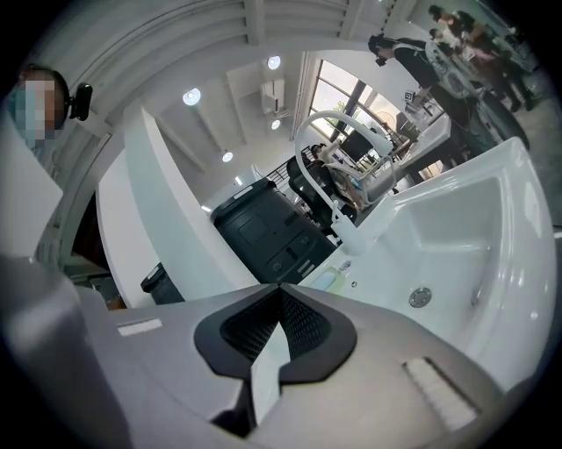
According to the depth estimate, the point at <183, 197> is 20.6 inches from the camera.
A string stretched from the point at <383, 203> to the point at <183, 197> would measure 33.1 inches.
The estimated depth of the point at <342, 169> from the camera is 41.9 inches.
